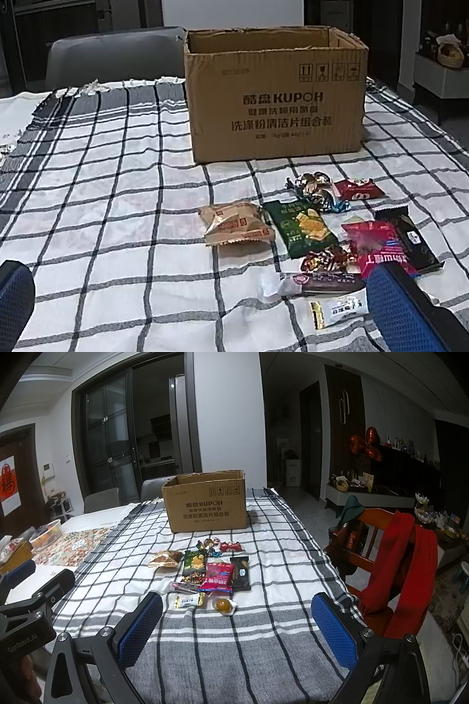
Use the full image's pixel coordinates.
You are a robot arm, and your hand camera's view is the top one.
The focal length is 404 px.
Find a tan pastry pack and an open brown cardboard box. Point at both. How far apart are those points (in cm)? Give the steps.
Tan pastry pack: pixel (235, 221), depth: about 37.0 cm
Open brown cardboard box: pixel (275, 96), depth: about 49.4 cm
Difference across the image: about 14.7 cm
Depth difference = 49.4 - 37.0 = 12.4 cm
Distance = sqrt(difference across the image^2 + depth difference^2) = sqrt(14.7^2 + 12.4^2) = 19.2 cm
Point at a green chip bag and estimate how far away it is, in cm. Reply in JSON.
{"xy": [300, 226], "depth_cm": 38.8}
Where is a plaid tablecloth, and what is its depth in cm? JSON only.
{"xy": [140, 281], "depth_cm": 35.2}
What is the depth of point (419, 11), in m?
2.380
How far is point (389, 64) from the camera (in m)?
2.965
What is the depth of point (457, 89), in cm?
215.7
